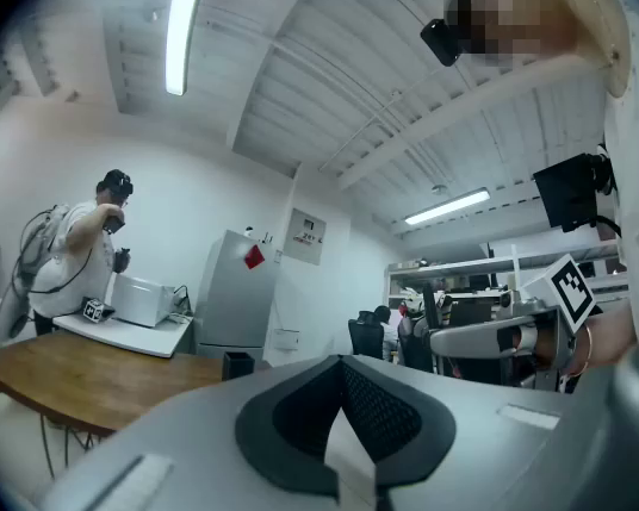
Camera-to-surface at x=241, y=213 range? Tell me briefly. Close to 2.03 metres.
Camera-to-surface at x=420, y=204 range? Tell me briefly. Close to 2.71 metres.
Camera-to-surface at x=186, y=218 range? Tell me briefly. Close to 1.71 metres.
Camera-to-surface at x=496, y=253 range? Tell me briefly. Close to 2.70 metres.
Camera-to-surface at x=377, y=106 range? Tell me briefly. Close to 1.42 metres.
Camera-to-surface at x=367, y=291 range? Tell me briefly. Close to 2.83 metres.
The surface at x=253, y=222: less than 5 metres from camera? Yes.
